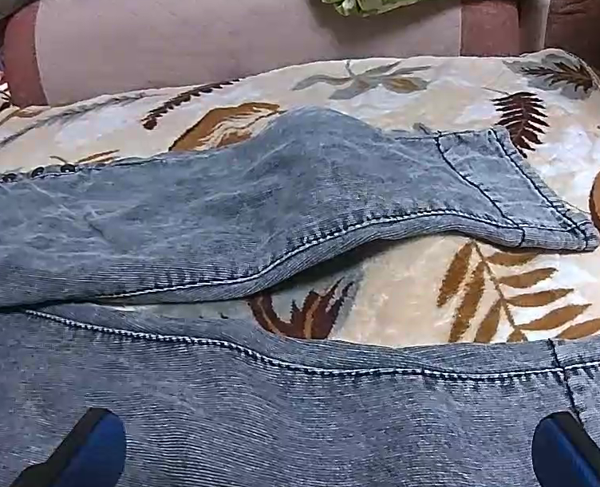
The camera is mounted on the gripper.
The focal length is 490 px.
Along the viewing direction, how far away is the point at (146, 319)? Approximately 25.6 centimetres.
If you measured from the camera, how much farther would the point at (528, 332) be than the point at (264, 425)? Approximately 3.4 centimetres.
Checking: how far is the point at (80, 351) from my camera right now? Approximately 24.5 centimetres.
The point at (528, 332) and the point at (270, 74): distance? Approximately 47.4 centimetres.
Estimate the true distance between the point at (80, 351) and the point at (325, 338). Approximately 13.4 centimetres.
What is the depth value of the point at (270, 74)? Approximately 59.7 centimetres.
